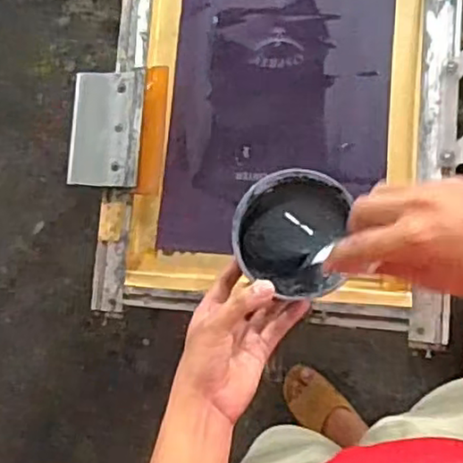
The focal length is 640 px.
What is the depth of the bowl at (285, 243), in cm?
58.7
